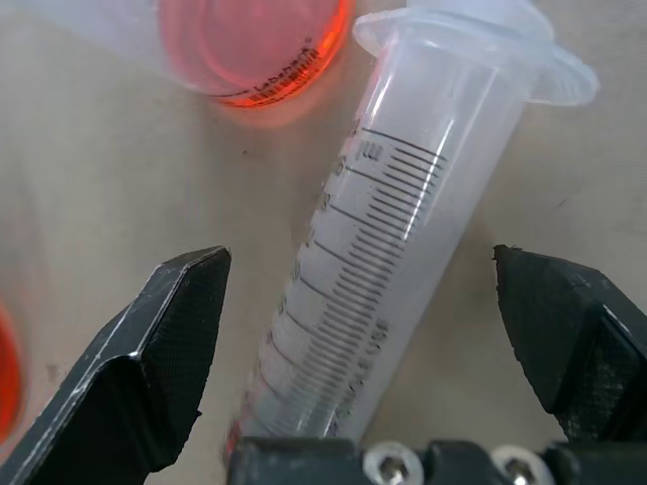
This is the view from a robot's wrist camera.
Ranking the surface at (131, 422) and the surface at (399, 212) by depth, the farther comes out as the surface at (399, 212).
The surface at (422, 296) is at a depth of 0.093 m.
The segment joining the surface at (131, 422) and the surface at (476, 29) has a length of 0.096 m.
Measured from the camera, the surface at (319, 347) is 0.094 m away.
